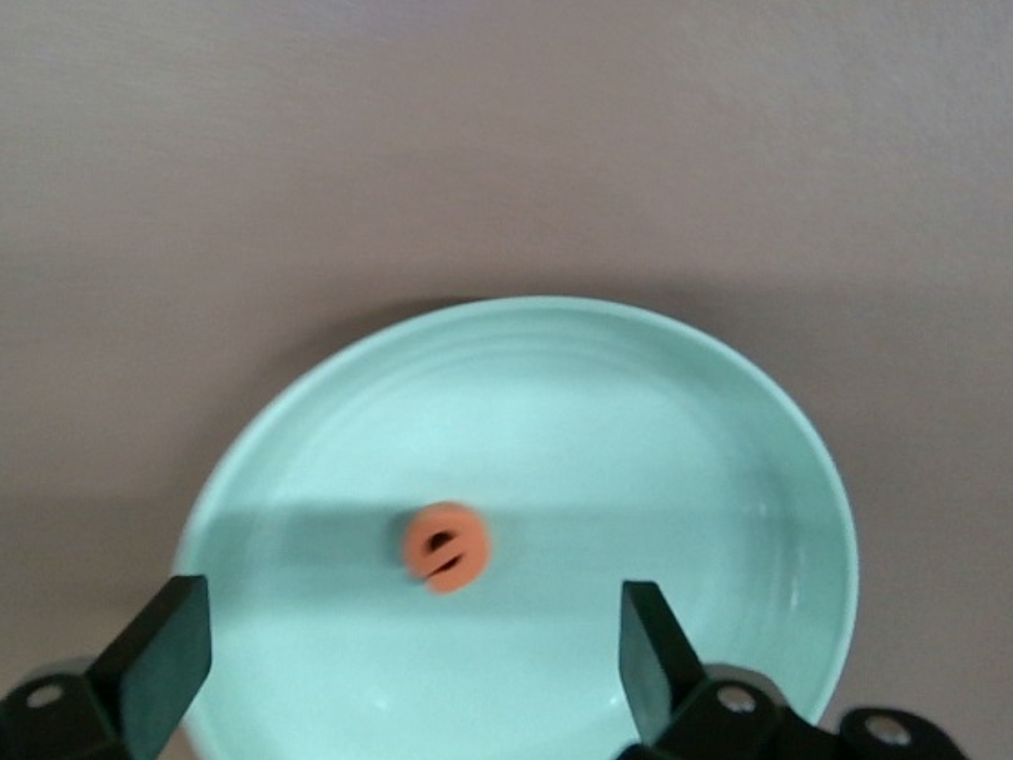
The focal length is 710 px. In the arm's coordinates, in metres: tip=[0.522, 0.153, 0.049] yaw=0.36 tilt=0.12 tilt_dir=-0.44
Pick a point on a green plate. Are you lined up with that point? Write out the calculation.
Green plate: at (609, 394)
Spot straight below the gripper: (415, 509)
Gap right in the picture ~ 0.057 m
Gap up in the picture ~ 0.033 m
Picture right, in the arm's axes = (cos(yaw), sin(yaw)) = (cos(0.36), sin(0.36)) = (0.936, 0.352)
Picture up, in the arm's axes = (-sin(yaw), cos(yaw)) = (-0.352, 0.936)
Move = gap right * picture right + gap up * picture up = 0.057 * (0.936, 0.352) + 0.033 * (-0.352, 0.936) = (0.042, 0.051) m
Target = tip + move = (0.522, 0.153) + (0.042, 0.051) = (0.564, 0.204) m
Distance to move = sqrt(0.042**2 + 0.051**2) = 0.066 m
Lined up (within 0.02 m)? 0.066 >= 0.02, so no
